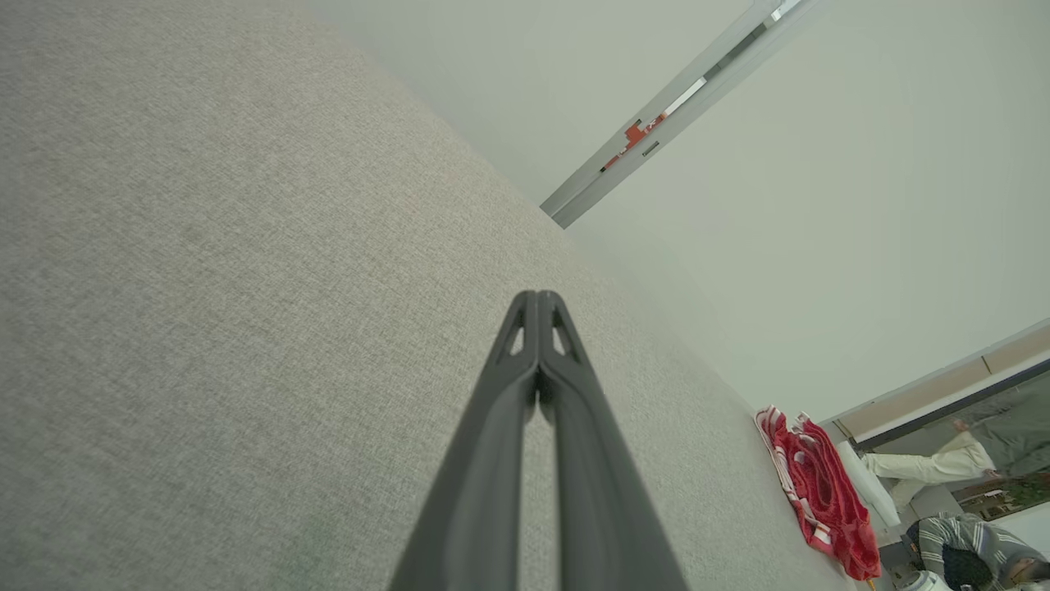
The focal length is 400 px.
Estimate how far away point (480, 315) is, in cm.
28.0
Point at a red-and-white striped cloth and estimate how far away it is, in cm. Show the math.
Location: (814, 481)
Opposite edges: (793, 505), (848, 480)
Apparent size = sqrt((848 - 793)^2 + (505 - 480)^2) = 60 px
Real size: about 7.3 cm
Depth = focal length * real size / apparent size = 400 * 7.3 / 60 = 48.7 cm
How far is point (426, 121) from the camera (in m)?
0.416
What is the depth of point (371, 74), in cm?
39.7
